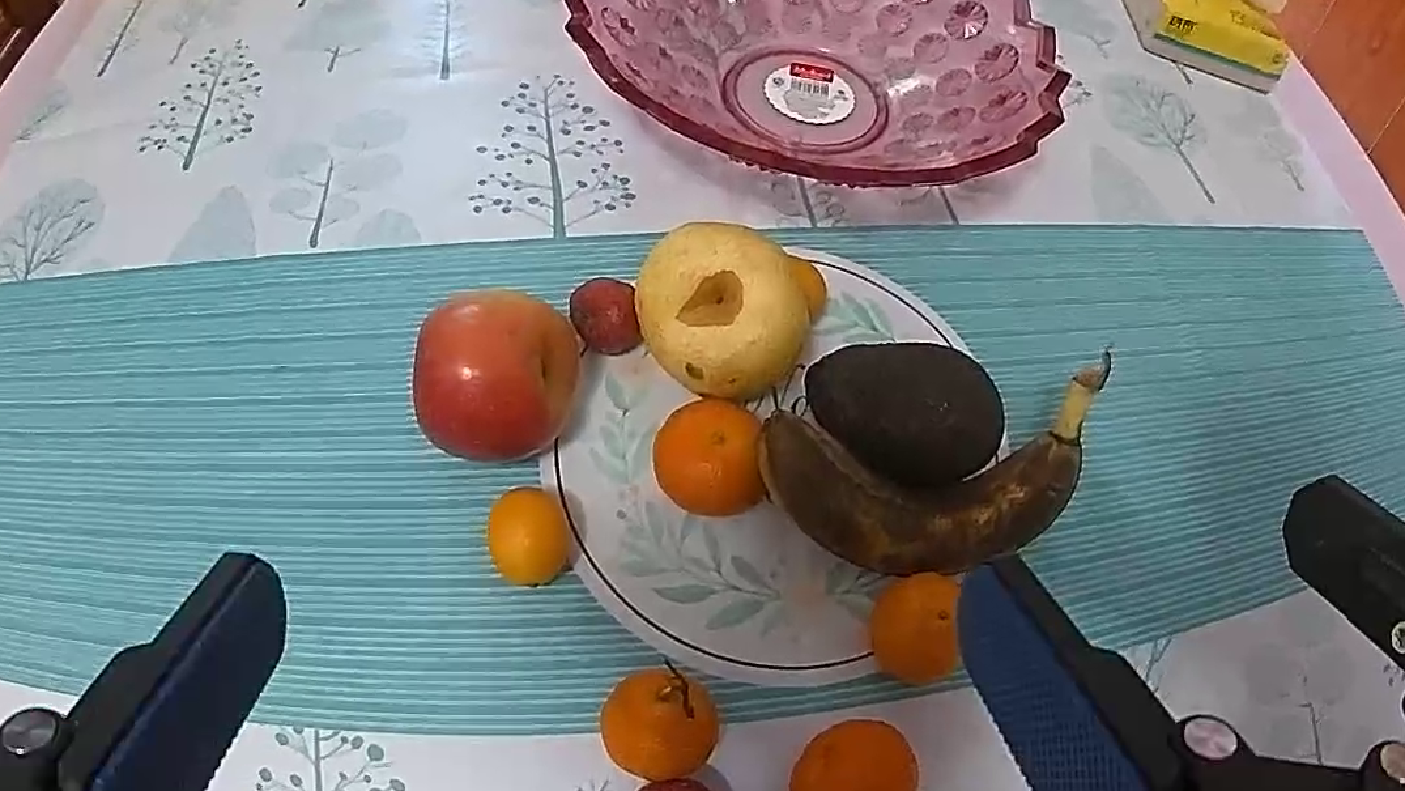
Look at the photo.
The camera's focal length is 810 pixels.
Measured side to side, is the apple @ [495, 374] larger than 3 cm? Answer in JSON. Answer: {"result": true}
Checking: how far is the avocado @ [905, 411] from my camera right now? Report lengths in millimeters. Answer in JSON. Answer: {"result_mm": 290}
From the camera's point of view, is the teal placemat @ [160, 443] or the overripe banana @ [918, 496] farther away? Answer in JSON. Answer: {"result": "teal placemat"}
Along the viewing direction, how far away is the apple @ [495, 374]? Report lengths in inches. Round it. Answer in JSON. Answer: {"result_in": 11}
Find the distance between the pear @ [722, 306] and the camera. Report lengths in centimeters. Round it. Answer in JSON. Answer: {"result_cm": 31}
